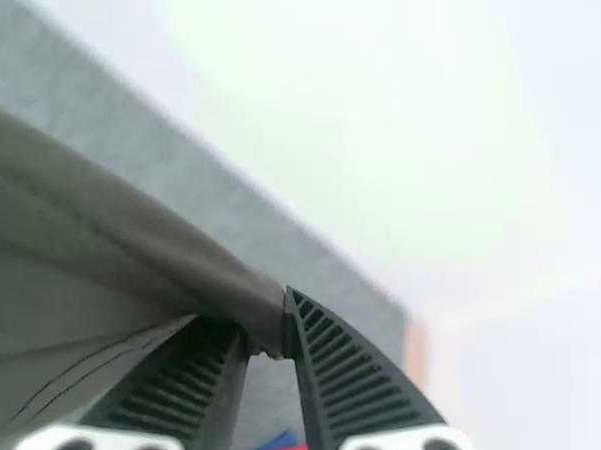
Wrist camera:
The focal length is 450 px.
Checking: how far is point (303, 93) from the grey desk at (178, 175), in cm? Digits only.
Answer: 17.0
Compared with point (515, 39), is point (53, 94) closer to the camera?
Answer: no
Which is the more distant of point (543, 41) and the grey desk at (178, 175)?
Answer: grey desk at (178, 175)
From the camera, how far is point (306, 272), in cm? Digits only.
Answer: 58.9
